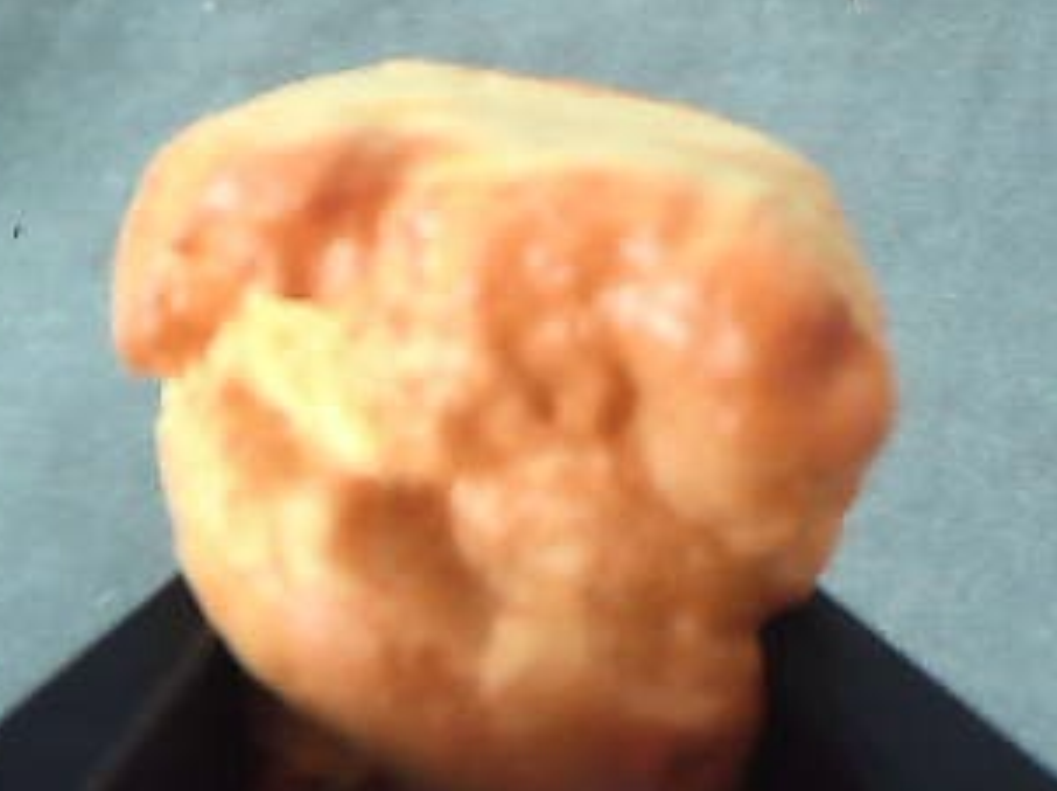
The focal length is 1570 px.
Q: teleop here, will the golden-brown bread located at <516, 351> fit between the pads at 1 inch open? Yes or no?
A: no
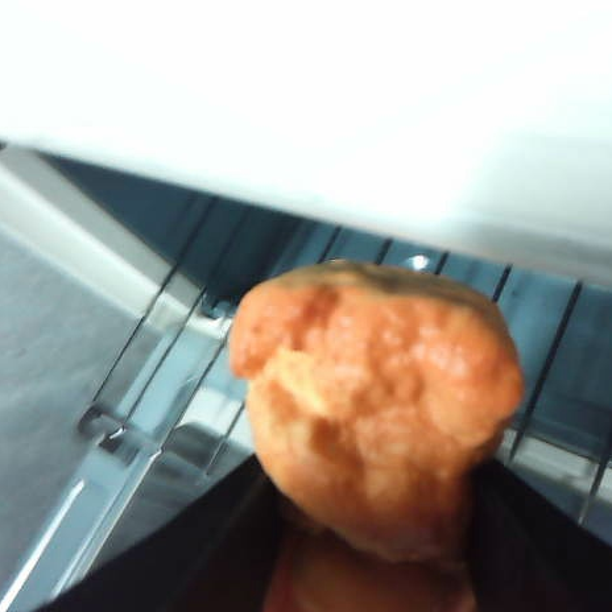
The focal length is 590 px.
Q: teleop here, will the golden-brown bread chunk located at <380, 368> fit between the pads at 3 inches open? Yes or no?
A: yes
